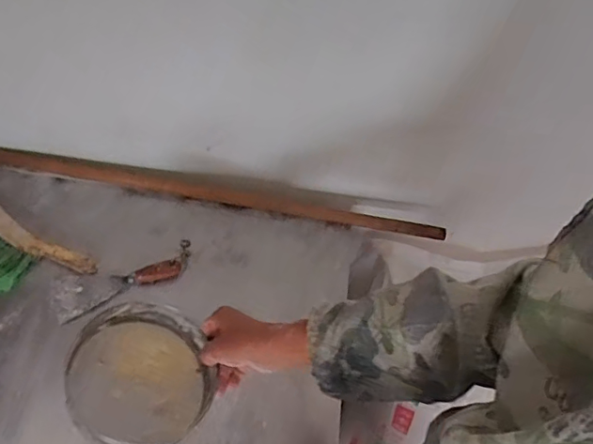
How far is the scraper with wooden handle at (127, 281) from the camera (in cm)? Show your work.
Endpoints: (63, 316), (188, 263)
Real size ≈ 21.9 cm
Size in the image = sqrt((188 - 63)^2 + (316 - 263)^2) = 136 px
Focal length ≈ 530 px
Depth = focal length * real size / size in the image = 530 * 21.9 / 136 = 85.3 cm
